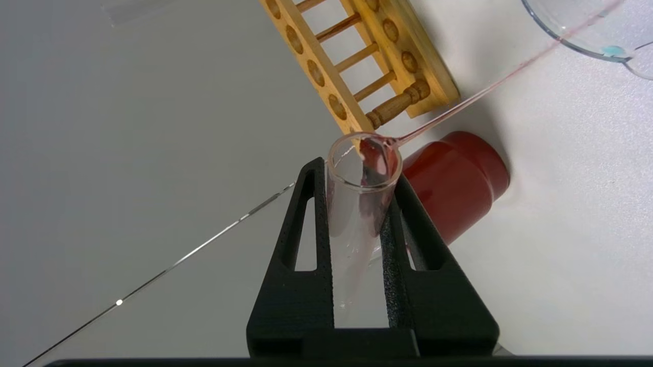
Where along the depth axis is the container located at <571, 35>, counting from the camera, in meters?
0.128 meters

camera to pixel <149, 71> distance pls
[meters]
0.404 meters

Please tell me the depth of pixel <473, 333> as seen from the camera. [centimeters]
6.5 centimeters

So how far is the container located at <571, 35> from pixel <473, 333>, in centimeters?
12.7 centimeters

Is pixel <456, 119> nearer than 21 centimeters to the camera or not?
Nope

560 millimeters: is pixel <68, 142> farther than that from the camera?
Nope

